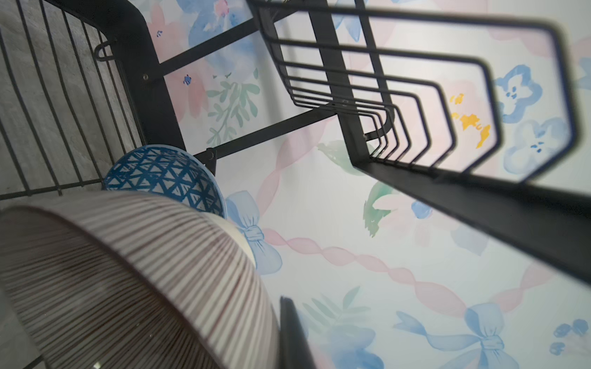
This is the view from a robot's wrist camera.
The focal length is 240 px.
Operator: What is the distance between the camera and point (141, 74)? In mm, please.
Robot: The depth is 232 millimeters.
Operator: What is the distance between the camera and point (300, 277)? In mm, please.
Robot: The depth is 400 millimeters.
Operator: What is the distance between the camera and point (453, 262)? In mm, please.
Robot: The depth is 388 millimeters.
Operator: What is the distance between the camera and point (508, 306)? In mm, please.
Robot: The depth is 403 millimeters.
